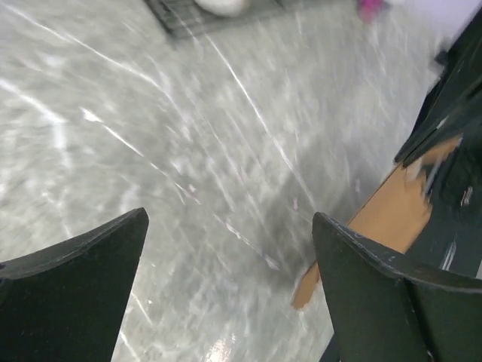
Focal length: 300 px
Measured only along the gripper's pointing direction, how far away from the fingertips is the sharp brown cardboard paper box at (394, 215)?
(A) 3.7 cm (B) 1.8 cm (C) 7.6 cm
C
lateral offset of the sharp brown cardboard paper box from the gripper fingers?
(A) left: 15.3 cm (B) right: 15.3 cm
B
